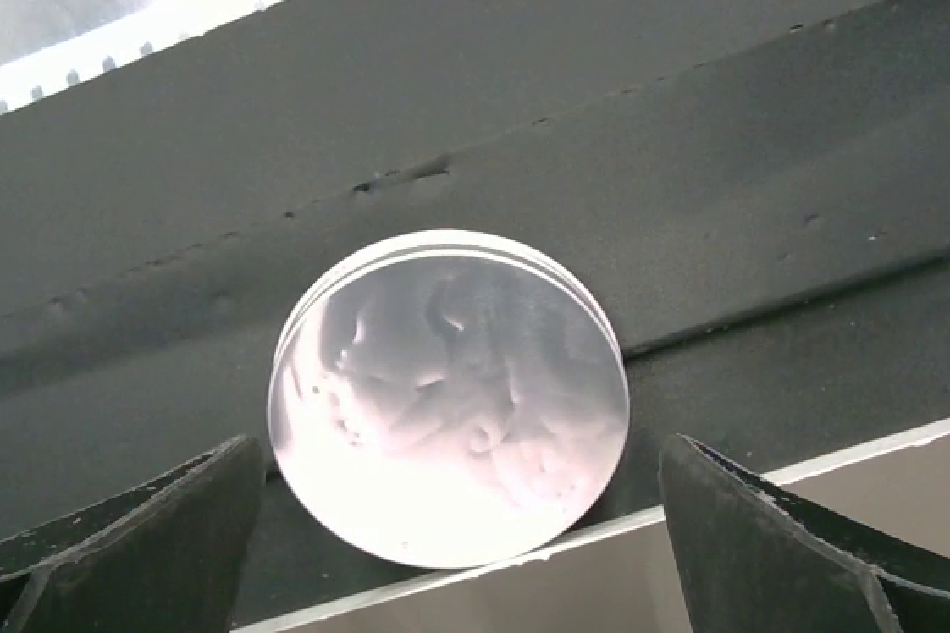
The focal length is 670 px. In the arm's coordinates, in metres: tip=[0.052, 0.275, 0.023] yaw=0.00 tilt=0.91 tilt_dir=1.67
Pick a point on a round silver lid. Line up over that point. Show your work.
Round silver lid: pixel (451, 407)
Where the gripper would land: (464, 456)
Offset right in the picture ≈ -0.003 m
Offset up in the picture ≈ 0.012 m
Picture right, in the arm's axes = (cos(yaw), sin(yaw)) = (cos(0.00), sin(0.00)) = (1.000, 0.000)
Picture up, in the arm's axes = (-sin(yaw), cos(yaw)) = (0.000, 1.000)
Move = offset right * picture right + offset up * picture up = -0.003 * (1.000, 0.000) + 0.012 * (0.000, 1.000) = (-0.003, 0.012) m
New position = tip + move = (0.052, 0.275) + (-0.003, 0.012) = (0.049, 0.287) m
Distance to move = sqrt((-0.003)^2 + 0.012^2) = 0.012 m
Lined up before moving (within 0.02 m)? 0.012 < 0.02, so yes
